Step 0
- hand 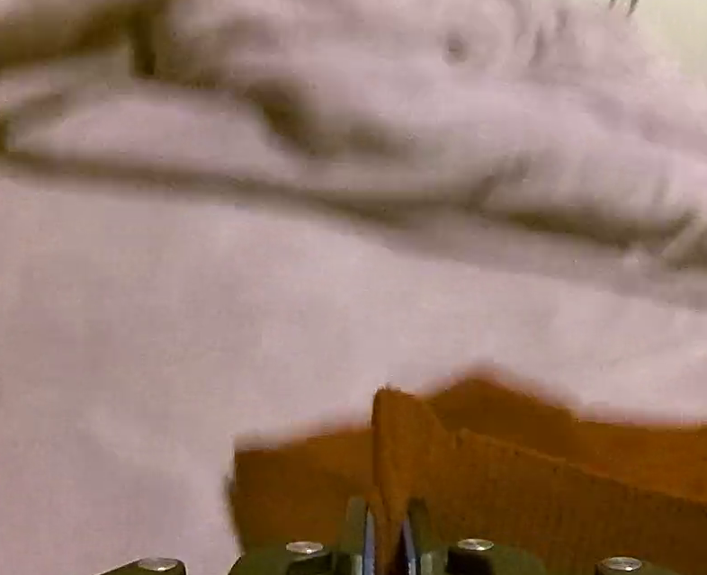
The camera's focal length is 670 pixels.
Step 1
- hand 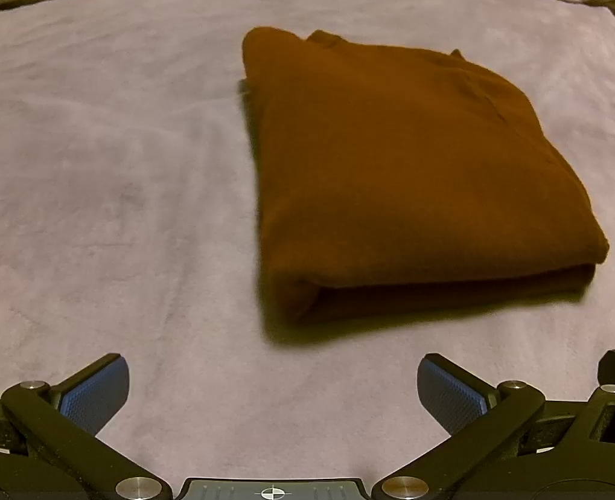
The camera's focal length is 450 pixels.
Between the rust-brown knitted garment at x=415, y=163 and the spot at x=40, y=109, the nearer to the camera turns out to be the rust-brown knitted garment at x=415, y=163.
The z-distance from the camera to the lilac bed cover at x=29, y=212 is 28.5 centimetres.
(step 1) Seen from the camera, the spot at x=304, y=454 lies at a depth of 20.6 centimetres.
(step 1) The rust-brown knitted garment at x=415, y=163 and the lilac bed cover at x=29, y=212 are 27.0 centimetres apart.
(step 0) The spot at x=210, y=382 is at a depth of 35.2 centimetres.
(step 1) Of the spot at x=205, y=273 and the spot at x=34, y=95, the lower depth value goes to the spot at x=205, y=273.
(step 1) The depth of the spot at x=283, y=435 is 21.1 centimetres.
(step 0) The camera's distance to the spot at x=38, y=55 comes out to 53.9 centimetres.
